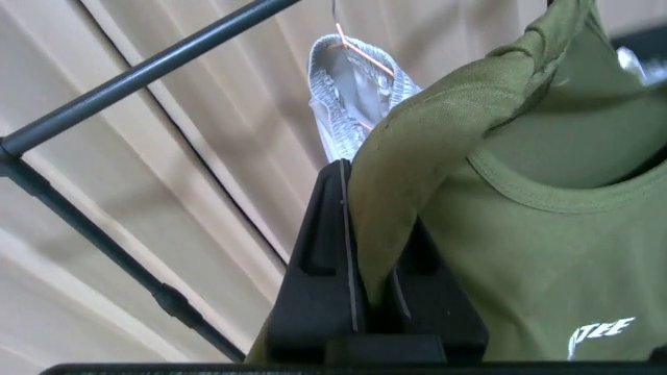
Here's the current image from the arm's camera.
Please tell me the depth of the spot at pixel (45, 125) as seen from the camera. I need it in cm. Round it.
About 36 centimeters.

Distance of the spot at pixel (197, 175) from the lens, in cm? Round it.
About 71 centimeters.

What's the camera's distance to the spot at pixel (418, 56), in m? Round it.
About 0.64 meters.

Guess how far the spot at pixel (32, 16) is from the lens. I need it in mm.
About 416 millimeters.

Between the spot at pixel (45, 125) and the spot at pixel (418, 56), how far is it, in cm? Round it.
About 58 centimeters.

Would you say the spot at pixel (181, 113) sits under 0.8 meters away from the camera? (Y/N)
Y.

